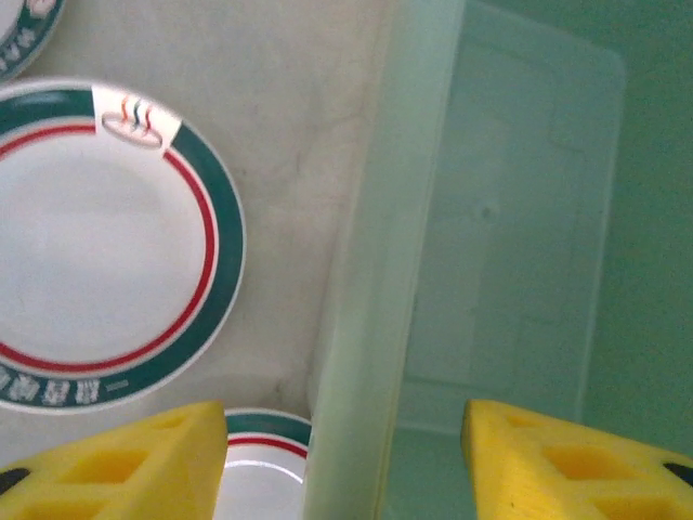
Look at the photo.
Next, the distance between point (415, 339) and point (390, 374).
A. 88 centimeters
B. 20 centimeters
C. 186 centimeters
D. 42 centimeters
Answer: B
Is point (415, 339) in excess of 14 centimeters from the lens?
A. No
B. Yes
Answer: B
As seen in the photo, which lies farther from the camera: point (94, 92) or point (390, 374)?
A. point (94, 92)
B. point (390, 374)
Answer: A
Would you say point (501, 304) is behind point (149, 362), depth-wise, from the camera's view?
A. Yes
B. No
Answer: A
